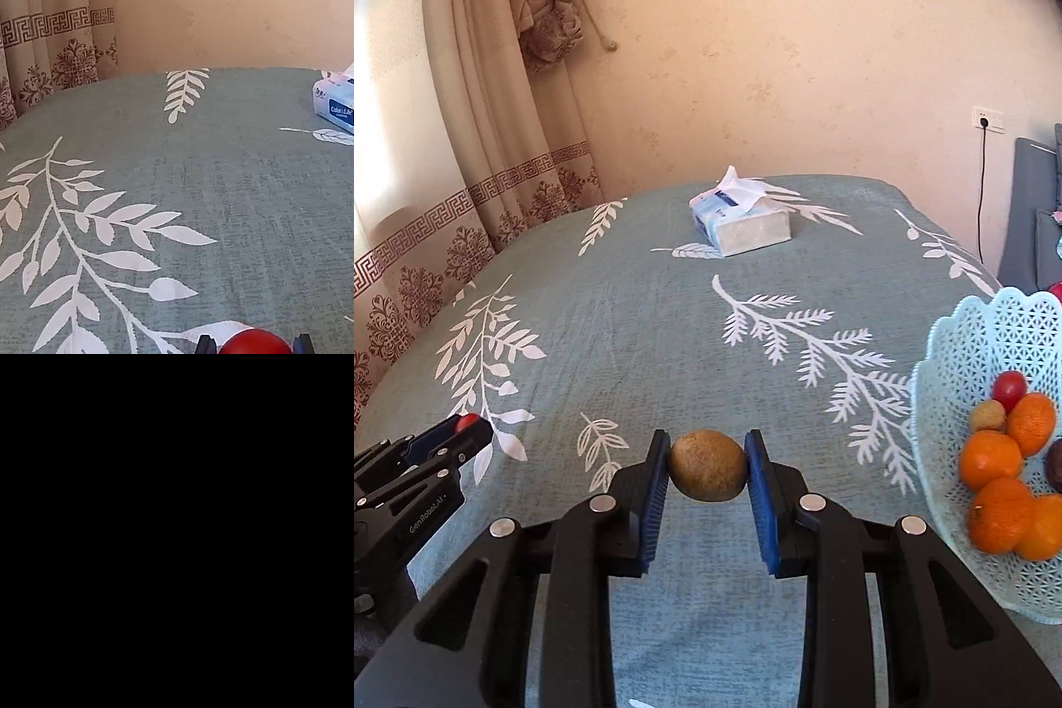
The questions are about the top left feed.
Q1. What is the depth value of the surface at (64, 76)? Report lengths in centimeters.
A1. approximately 78.5 cm

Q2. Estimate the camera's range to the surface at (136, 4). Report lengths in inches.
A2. approximately 42.1 in

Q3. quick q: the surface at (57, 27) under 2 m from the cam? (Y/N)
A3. Y

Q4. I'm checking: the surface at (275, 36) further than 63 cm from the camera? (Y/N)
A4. Y

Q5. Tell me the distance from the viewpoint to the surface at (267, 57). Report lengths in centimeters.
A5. approximately 111.1 cm

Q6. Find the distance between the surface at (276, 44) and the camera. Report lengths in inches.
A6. approximately 42.8 in

